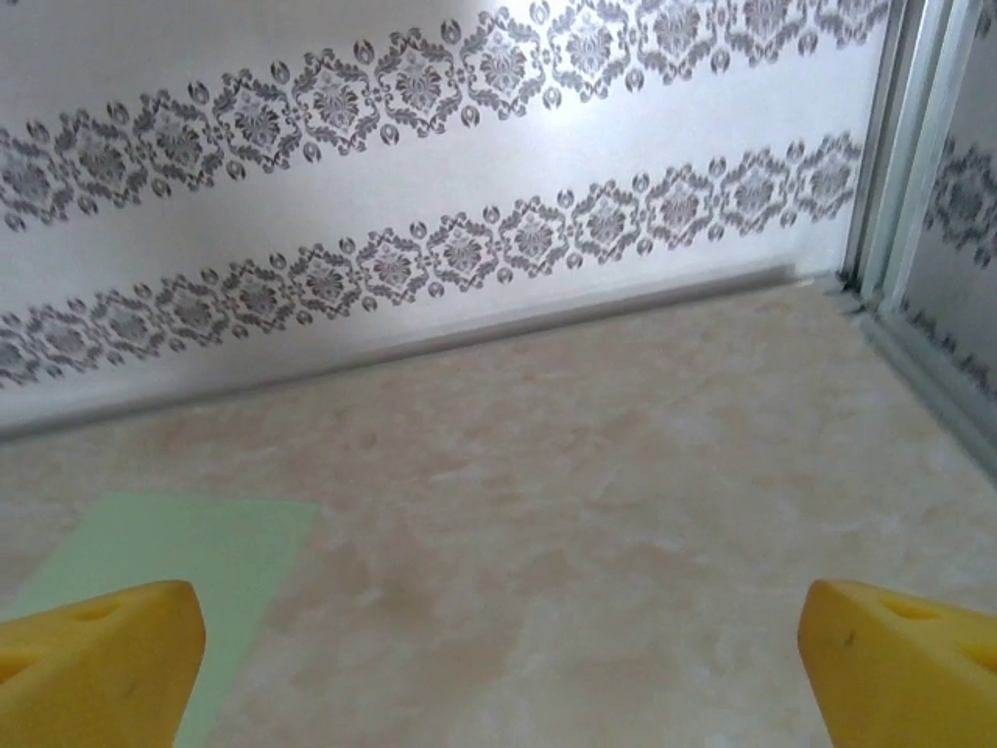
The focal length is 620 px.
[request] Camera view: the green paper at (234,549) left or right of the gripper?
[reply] Left
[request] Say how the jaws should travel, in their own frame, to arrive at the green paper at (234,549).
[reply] Left 177mm / down 208mm / forward 252mm
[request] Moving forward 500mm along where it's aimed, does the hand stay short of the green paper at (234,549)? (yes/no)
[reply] No
